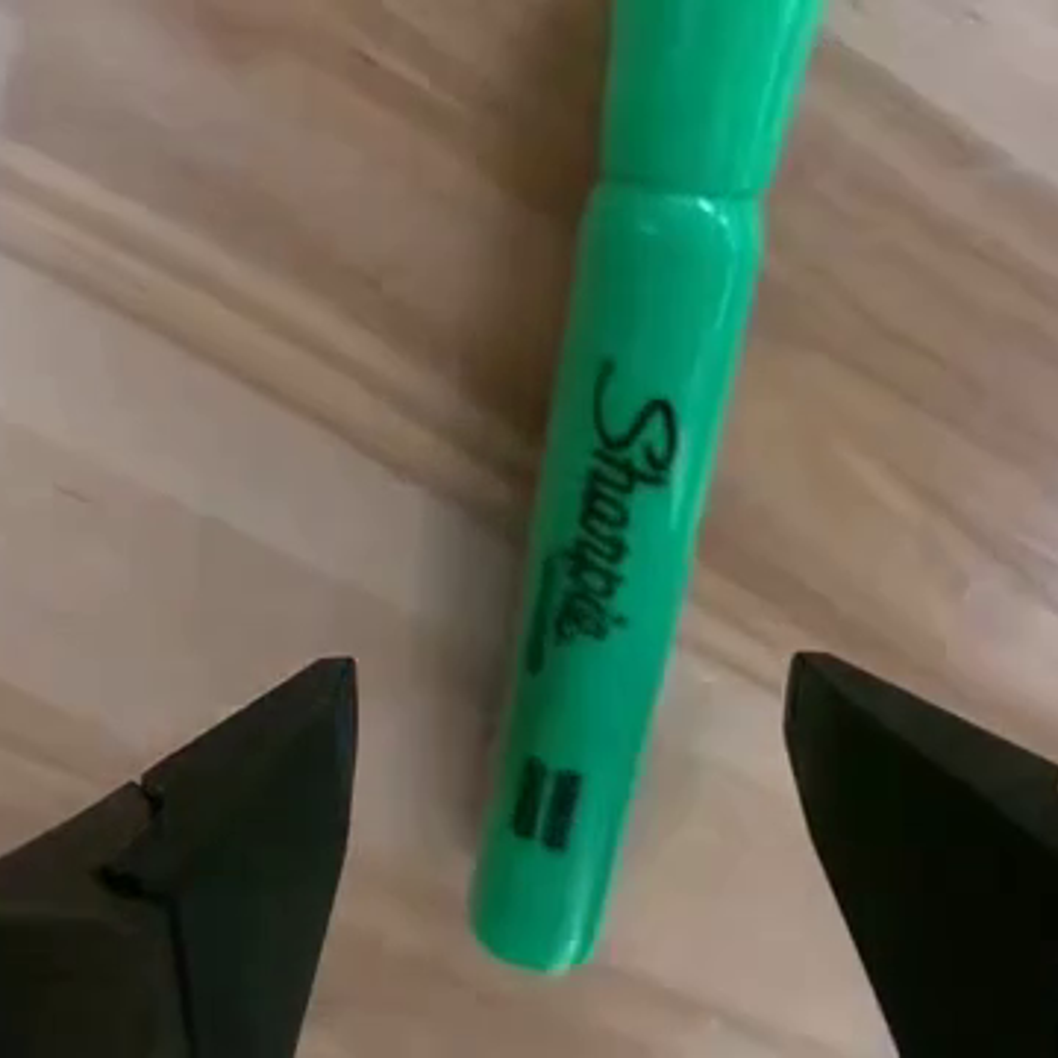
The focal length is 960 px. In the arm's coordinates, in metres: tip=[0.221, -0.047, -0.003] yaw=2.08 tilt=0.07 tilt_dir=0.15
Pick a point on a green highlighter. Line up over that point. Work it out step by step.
Green highlighter: at (706, 63)
Where the gripper would land: (584, 692)
Error right in the picture: about 0.007 m
Error up in the picture: about 0.065 m
Picture right, in the arm's axes = (cos(yaw), sin(yaw)) = (cos(2.08), sin(2.08)) = (-0.487, 0.873)
Picture up, in the arm's axes = (-sin(yaw), cos(yaw)) = (-0.873, -0.487)
Move = error right * picture right + error up * picture up = 0.007 * (-0.487, 0.873) + 0.065 * (-0.873, -0.487) = (-0.060, -0.026) m
New position = tip + move = (0.221, -0.047) + (-0.060, -0.026) = (0.161, -0.073) m
Distance to move = sqrt((-0.060)^2 + (-0.026)^2) = 0.065 m
Lined up before moving (within 0.02 m)? 0.065 >= 0.02, so no
